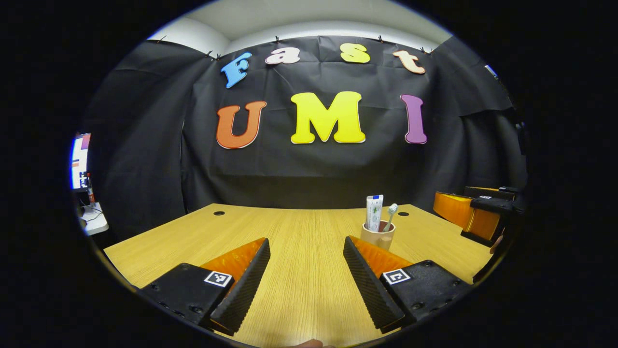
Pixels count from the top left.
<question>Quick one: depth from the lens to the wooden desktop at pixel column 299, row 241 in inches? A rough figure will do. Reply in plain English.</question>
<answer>The wooden desktop at pixel column 299, row 241 sits about 17 inches away.</answer>
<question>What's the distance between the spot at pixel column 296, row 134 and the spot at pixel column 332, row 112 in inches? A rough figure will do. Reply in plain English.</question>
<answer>8 inches</answer>
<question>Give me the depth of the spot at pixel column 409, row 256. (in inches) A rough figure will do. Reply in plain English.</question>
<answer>It's about 11 inches away.</answer>
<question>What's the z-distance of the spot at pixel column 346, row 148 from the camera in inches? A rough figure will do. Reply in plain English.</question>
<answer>Maybe 27 inches.</answer>
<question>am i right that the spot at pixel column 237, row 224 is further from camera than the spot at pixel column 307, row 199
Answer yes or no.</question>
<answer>no</answer>
